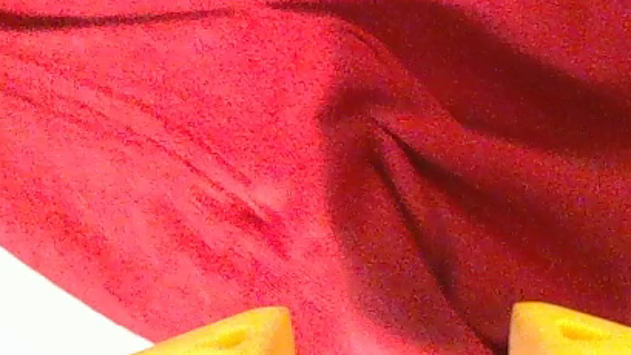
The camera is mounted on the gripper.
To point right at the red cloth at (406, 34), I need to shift 0.3 cm to the right and 1.6 cm up.
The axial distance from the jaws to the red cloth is 9.7 cm.
